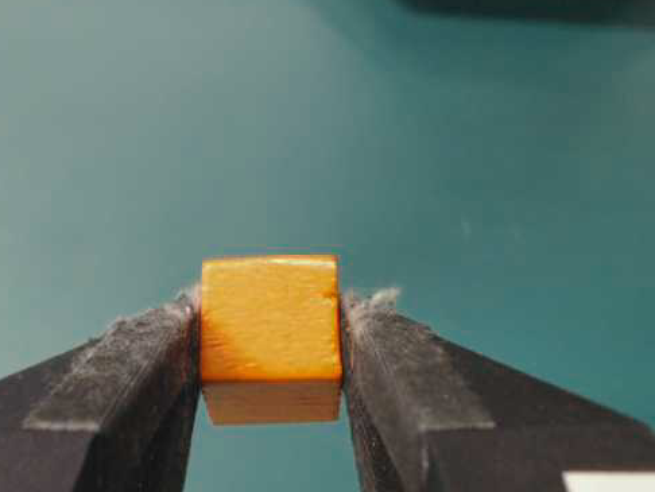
Query: What's the 3D distance point x=647, y=93 to point x=69, y=144? Tell me briefly.
Result: I get 192 mm.
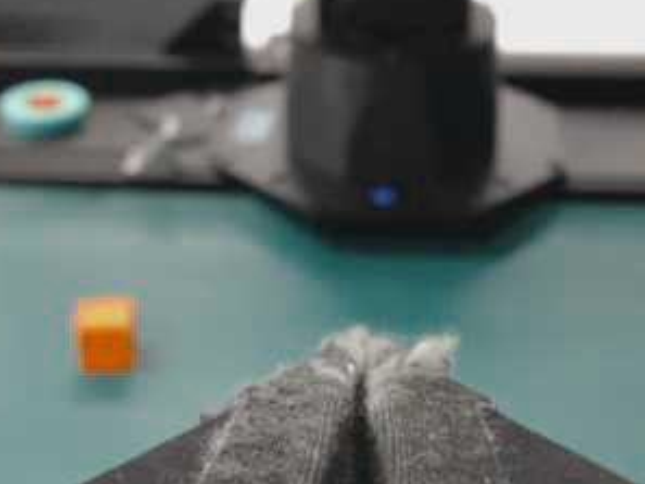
Query: What's the 3D distance point x=394, y=409 to point x=55, y=409? Tell me briefly.
Result: I get 534 mm.
